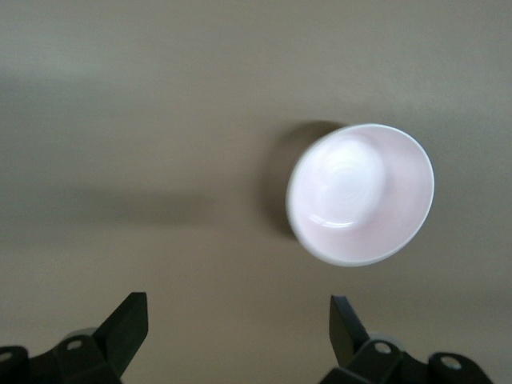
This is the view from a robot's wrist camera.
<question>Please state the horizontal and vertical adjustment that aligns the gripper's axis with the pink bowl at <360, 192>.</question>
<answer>Right: 10.3 cm; up: 5.4 cm.</answer>
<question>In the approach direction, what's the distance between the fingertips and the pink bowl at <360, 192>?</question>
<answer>12.4 cm.</answer>
